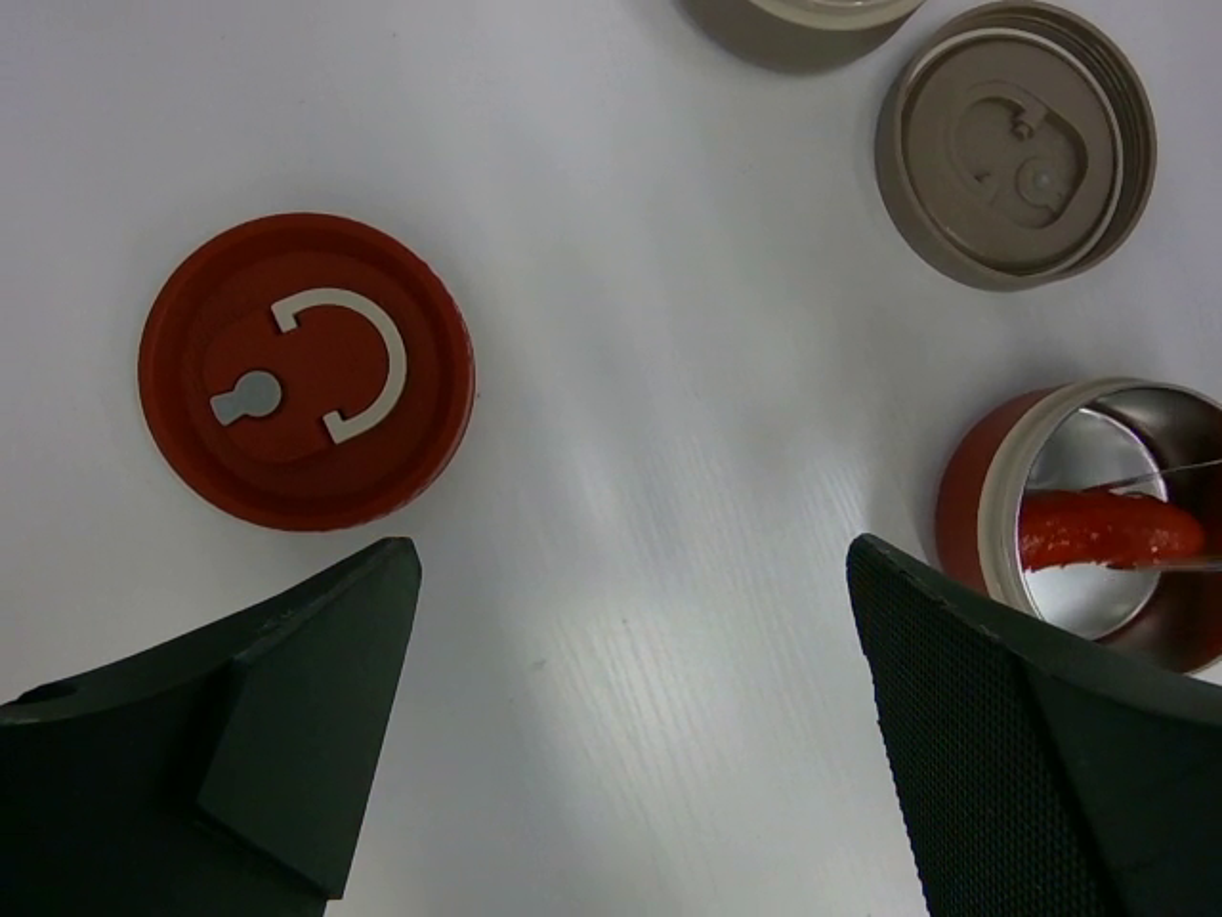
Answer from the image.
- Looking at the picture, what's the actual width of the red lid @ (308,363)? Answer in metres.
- approx. 0.113 metres
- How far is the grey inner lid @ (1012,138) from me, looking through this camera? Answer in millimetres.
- approx. 314 millimetres
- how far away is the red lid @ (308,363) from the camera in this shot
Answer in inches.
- approx. 10.4 inches
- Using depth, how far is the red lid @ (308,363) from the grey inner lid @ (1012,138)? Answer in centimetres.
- approx. 30.1 centimetres
